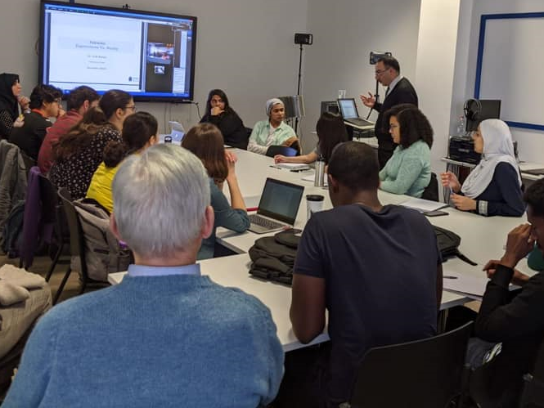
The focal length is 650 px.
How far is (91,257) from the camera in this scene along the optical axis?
337cm

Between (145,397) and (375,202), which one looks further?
(375,202)

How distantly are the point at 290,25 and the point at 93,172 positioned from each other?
5163 mm

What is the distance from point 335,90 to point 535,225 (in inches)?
240

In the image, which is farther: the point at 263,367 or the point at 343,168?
the point at 343,168

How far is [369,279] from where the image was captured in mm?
1881

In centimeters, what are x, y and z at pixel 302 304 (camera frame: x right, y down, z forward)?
(9, 30, 195)

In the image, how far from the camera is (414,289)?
6.31 feet

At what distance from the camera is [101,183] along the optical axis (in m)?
3.51

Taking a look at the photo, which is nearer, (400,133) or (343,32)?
(400,133)

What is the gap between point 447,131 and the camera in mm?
6164

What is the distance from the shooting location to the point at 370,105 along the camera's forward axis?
634 centimetres

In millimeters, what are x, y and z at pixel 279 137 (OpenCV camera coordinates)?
(69, -621, 6137)

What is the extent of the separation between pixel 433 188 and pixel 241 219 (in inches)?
66.1

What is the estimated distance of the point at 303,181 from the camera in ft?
14.6

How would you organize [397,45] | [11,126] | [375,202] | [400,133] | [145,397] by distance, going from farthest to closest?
[397,45]
[11,126]
[400,133]
[375,202]
[145,397]

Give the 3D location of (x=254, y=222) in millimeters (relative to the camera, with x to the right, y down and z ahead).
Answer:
(-86, 94, 3279)

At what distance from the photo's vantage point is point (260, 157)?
547cm

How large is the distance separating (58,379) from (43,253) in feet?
13.7

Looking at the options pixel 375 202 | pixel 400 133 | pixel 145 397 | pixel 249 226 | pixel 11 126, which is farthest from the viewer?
pixel 11 126

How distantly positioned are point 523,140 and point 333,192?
431cm

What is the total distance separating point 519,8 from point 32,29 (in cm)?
474

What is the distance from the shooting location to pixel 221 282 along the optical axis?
2.43 meters
